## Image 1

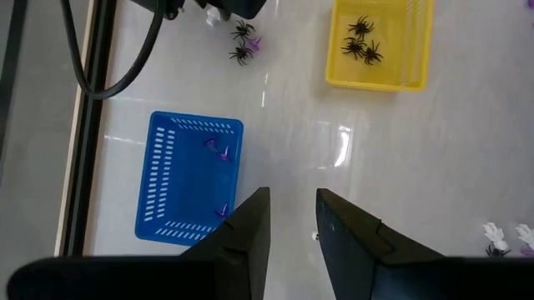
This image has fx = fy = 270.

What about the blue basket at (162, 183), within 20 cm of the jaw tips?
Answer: no
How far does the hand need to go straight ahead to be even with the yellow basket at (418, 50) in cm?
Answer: 24.4 cm
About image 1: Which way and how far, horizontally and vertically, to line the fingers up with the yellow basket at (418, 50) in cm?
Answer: right: 16.5 cm; up: 6.1 cm
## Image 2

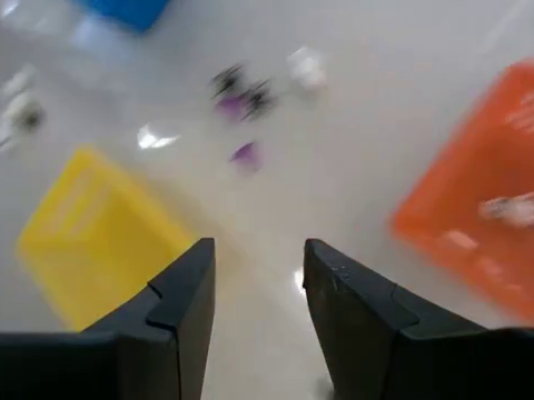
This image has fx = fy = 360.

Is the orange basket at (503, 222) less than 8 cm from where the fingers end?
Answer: no
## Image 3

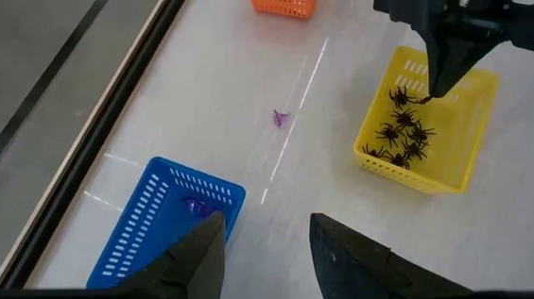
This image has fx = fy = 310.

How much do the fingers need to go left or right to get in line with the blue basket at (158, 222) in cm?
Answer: left: 11.0 cm
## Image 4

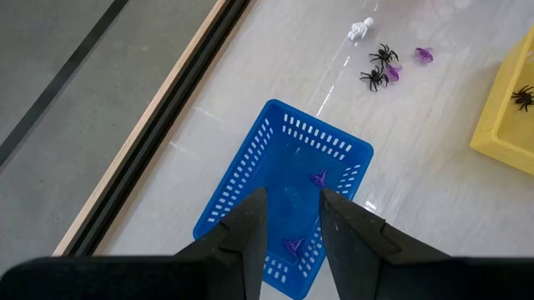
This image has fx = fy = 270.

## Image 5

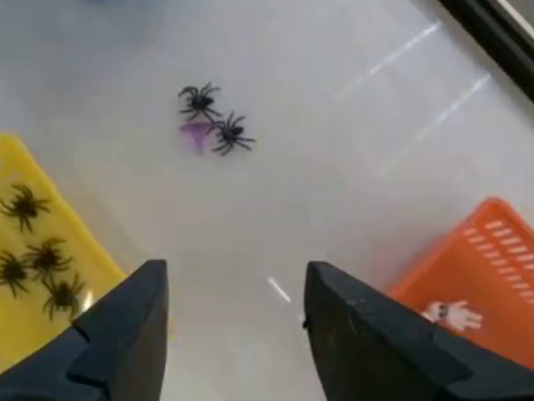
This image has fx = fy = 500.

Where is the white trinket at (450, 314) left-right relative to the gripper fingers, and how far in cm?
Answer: right: 15.6 cm
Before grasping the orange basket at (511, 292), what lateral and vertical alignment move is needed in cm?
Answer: right: 20.4 cm; down: 12.2 cm
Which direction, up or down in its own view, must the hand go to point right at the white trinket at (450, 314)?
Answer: down
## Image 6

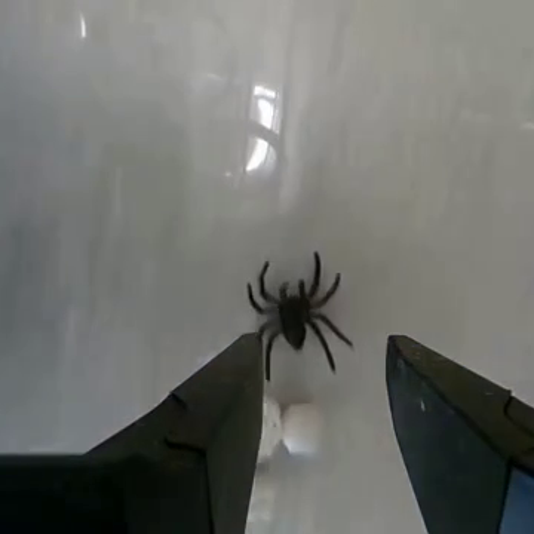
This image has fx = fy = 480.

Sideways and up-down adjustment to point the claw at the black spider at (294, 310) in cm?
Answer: left: 0.7 cm; up: 0.0 cm
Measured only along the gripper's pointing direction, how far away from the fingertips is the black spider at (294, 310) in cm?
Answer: 2.4 cm
